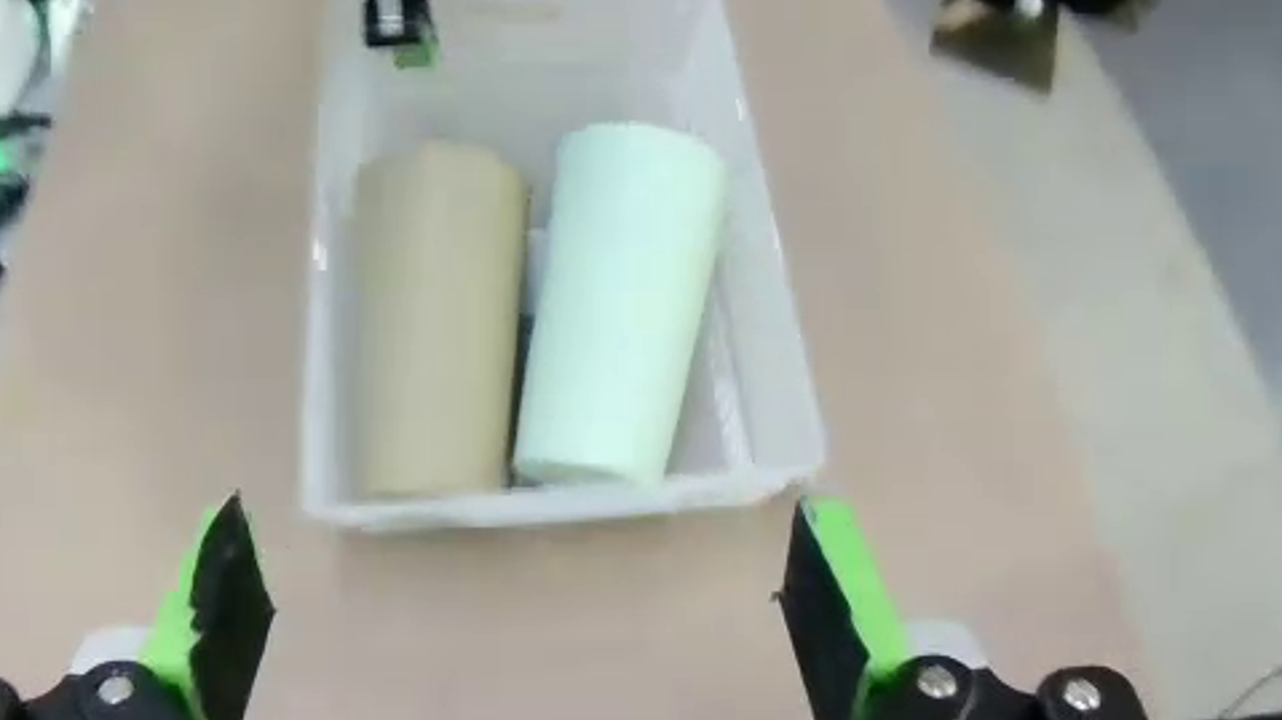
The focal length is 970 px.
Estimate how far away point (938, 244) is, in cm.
52.9
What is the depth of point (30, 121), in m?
0.78
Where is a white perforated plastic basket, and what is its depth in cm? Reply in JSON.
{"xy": [552, 52], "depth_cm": 55.4}
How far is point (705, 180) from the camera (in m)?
0.43
